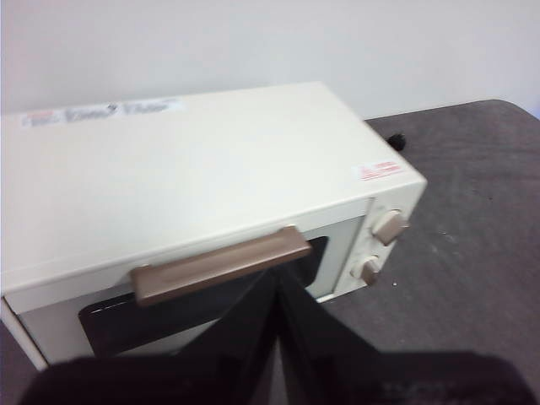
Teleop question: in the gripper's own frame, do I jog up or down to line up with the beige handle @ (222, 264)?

down

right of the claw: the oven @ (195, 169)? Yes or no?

no

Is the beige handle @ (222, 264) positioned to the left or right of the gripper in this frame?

left

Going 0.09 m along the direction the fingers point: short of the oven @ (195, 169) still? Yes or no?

yes

